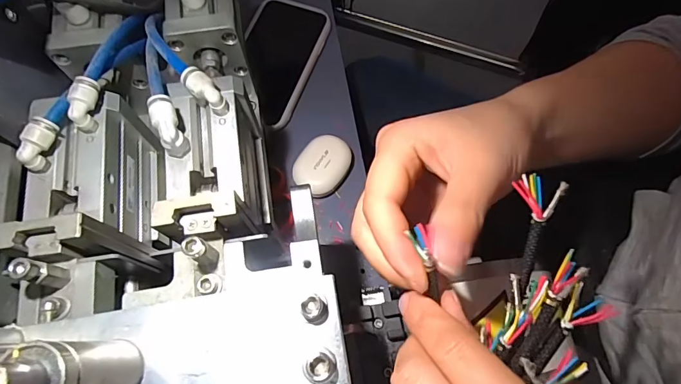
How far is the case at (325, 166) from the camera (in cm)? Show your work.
Edges: (348, 145), (311, 195)
Real span ≈ 5.8 cm
Span in pixels = √((348 - 311)² + (195 - 145)²) = 62 px
Focal length ≈ 410 px
Distance from the camera = focal length · real span / span in pixels = 410 · 5.8 / 62 = 38.4 cm
